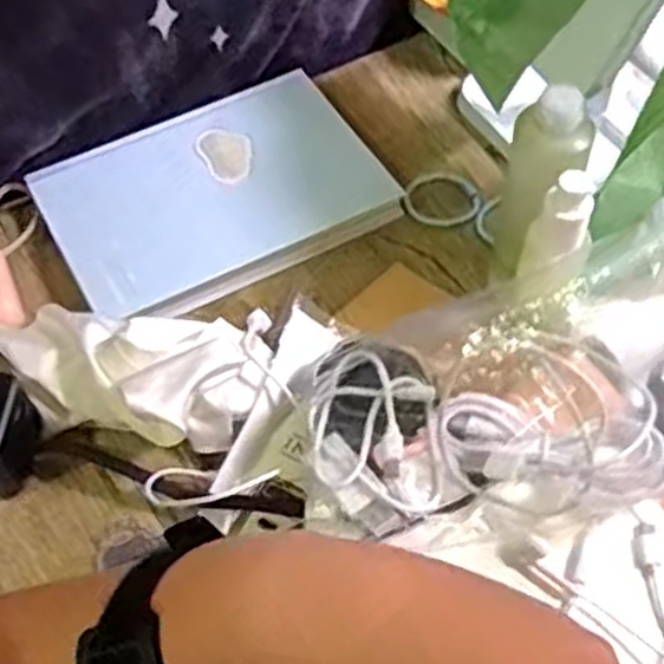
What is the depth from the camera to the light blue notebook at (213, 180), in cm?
59.8
